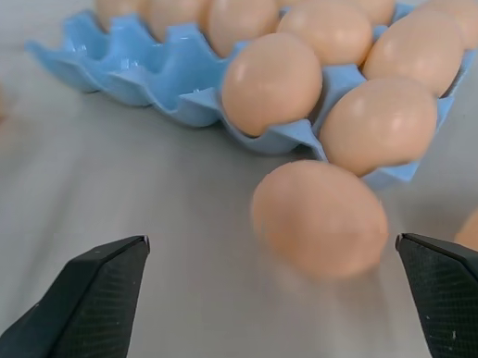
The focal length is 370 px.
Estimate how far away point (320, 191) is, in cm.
13.3
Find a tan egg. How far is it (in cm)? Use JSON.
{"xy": [272, 84], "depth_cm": 16.1}
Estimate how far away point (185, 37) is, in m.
0.207
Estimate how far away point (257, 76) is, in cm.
16.2
